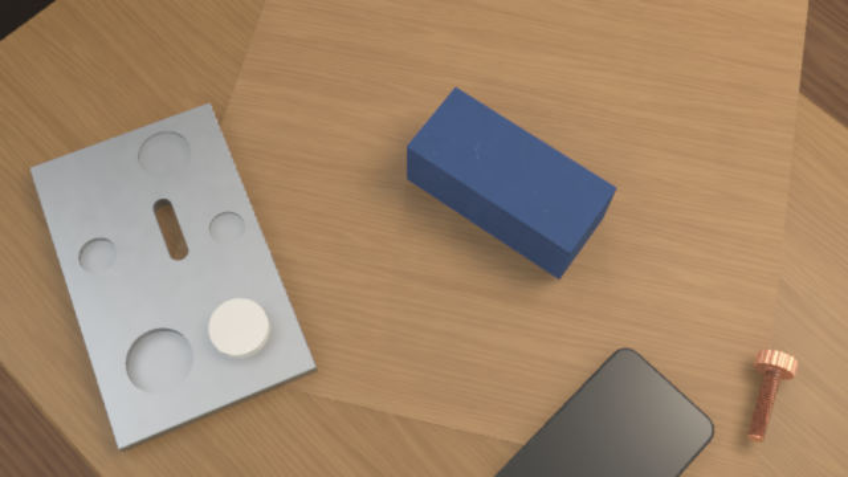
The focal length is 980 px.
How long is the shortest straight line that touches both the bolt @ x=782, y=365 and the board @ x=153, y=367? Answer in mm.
260
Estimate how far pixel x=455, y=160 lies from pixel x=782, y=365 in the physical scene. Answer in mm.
231
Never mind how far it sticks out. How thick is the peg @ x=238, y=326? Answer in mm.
36
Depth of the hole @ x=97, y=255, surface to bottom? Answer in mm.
4
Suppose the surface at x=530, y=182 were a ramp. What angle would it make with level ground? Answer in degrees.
0
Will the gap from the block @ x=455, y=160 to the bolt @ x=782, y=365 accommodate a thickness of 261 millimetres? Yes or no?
no
